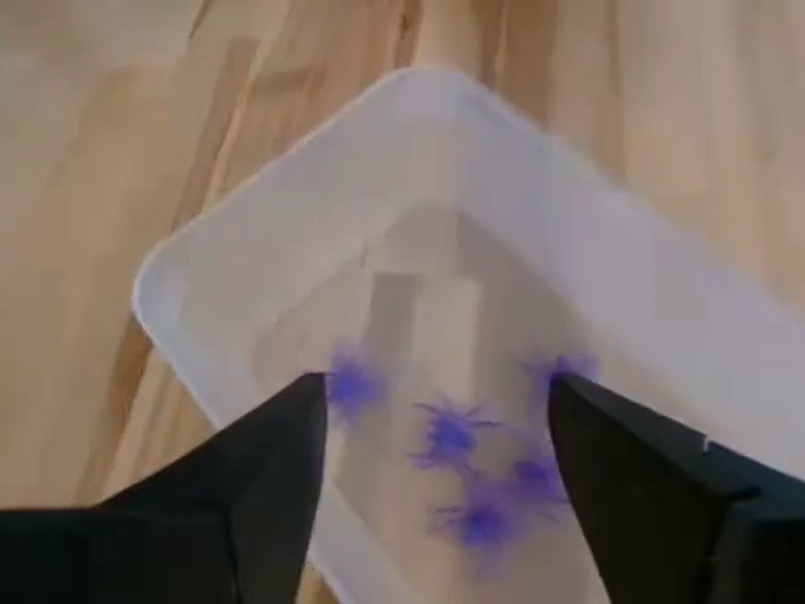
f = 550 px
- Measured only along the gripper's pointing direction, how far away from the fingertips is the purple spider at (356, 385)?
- 8.3 cm
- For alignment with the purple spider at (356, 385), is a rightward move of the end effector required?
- no
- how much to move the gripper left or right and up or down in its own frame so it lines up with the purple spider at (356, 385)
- 2.5 cm left; 4.5 cm down
